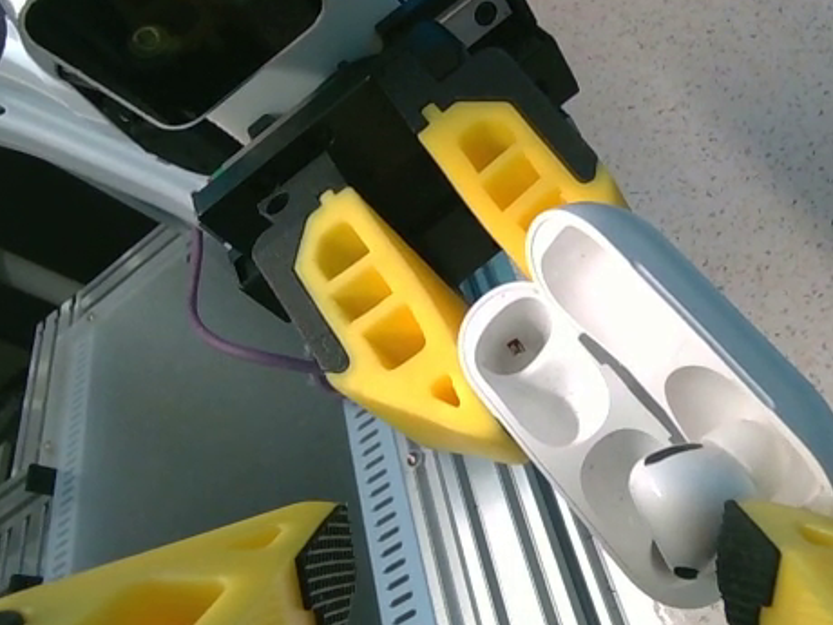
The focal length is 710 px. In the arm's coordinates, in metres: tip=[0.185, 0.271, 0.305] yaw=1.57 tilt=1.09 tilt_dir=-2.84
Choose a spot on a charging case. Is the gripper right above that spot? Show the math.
Charging case: at (612, 357)
Going straight down, the gripper lands at: (602, 561)
Error right in the image ≈ 0.009 m
Error up in the image ≈ 0.028 m
Image right, in the arm's axes = (cos(yaw), sin(yaw)) = (cos(1.57), sin(1.57)) = (0.001, 1.000)
Image up, in the arm's axes = (-sin(yaw), cos(yaw)) = (-1.000, 0.001)
Move = error right · image right + error up · image up = 0.009 · (0.001, 1.000) + 0.028 · (-1.000, 0.001) = (-0.028, 0.009) m
Target = tip + move = (0.185, 0.271) + (-0.028, 0.009) = (0.157, 0.280) m
Distance to move = √((-0.028)² + 0.009²) = 0.029 m
Lined up (within 0.02 m)? 0.029 ≥ 0.02, so no
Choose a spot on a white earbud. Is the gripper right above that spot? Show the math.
White earbud: at (685, 484)
Going straight down, the gripper lands at: (602, 561)
Error right in the image ≈ 0.019 m
Error up in the image ≈ 0.007 m
Image right, in the arm's axes = (cos(yaw), sin(yaw)) = (cos(1.57), sin(1.57)) = (0.001, 1.000)
Image up, in the arm's axes = (-sin(yaw), cos(yaw)) = (-1.000, 0.001)
Move = error right · image right + error up · image up = 0.019 · (0.001, 1.000) + 0.007 · (-1.000, 0.001) = (-0.007, 0.019) m
Target = tip + move = (0.185, 0.271) + (-0.007, 0.019) = (0.178, 0.290) m
Distance to move = √((-0.007)² + 0.019²) = 0.02025 m
Lined up (within 0.02 m)? 0.02025 ≥ 0.02, so no
